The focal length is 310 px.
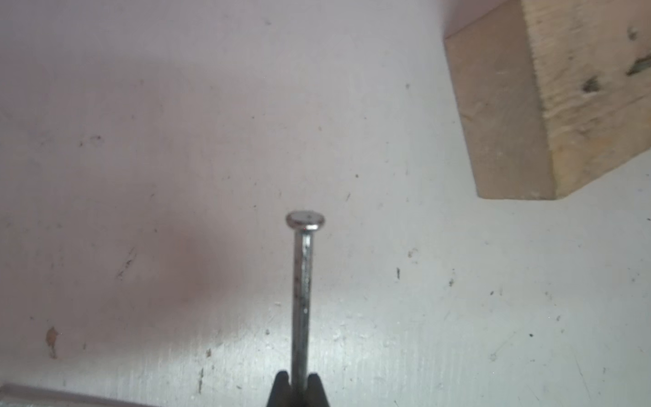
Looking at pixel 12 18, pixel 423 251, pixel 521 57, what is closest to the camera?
pixel 12 18

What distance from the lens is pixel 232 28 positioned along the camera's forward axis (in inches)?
4.78

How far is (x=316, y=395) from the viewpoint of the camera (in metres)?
0.081

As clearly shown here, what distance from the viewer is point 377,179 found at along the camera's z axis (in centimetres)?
15.0

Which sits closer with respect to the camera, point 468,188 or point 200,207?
point 200,207

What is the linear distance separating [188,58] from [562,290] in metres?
0.241

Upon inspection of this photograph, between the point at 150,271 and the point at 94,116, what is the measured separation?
0.187ft

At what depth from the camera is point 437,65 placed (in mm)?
161

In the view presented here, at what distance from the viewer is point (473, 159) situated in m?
0.168

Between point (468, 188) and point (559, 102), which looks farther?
point (468, 188)

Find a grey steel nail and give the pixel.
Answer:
[303, 289]

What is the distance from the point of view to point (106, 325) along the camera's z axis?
0.349ft

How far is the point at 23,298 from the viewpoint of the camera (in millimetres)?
96

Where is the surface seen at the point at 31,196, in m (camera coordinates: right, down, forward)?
(-0.102, -0.002, 0.096)

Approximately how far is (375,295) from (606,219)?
173 mm

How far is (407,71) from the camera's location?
15.4cm

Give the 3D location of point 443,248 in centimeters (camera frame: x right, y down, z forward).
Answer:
(6.1, 2.2, 16.7)

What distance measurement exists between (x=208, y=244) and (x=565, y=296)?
219 millimetres
